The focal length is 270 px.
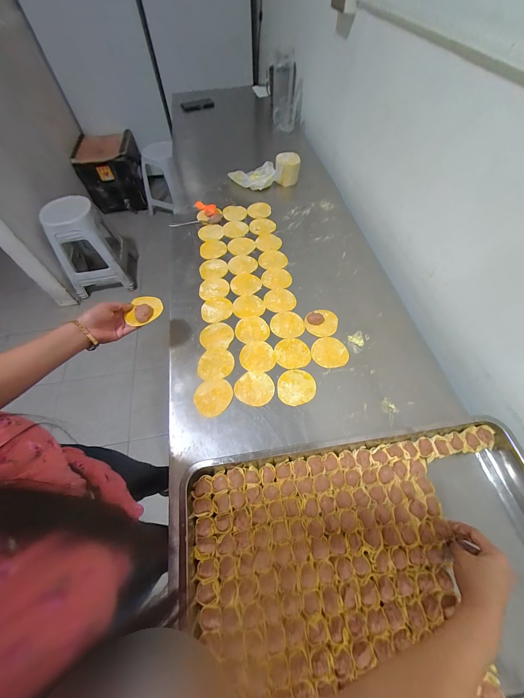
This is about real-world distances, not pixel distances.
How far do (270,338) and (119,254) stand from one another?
1.531m

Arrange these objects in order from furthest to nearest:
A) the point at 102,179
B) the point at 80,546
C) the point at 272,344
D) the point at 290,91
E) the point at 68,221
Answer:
the point at 102,179 > the point at 68,221 > the point at 290,91 > the point at 272,344 > the point at 80,546

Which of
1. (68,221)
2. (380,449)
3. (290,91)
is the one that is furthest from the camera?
(68,221)

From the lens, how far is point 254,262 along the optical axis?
31.15 inches

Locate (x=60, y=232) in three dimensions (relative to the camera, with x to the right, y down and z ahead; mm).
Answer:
(-1098, -635, 1460)

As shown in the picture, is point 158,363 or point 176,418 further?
point 158,363

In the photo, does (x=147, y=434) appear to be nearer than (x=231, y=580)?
No

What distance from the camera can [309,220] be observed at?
0.889 meters

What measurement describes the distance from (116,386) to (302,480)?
52.87 inches

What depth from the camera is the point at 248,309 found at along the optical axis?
27.46 inches

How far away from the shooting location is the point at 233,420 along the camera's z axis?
1.809 feet

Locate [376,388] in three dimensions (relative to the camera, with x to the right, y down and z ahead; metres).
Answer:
(0.250, 0.086, 0.582)

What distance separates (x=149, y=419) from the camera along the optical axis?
1.371m

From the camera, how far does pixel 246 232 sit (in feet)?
2.829

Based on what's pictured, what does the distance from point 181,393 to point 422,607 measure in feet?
1.718

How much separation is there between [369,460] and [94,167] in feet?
8.263

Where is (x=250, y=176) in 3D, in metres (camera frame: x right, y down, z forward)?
(-0.043, -0.634, 0.983)

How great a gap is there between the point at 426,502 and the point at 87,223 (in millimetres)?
1805

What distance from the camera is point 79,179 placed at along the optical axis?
202.3cm

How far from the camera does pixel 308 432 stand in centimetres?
54.0

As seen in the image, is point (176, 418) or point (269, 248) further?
point (269, 248)

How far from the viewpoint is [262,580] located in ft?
1.299

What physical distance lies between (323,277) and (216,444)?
20.10 inches
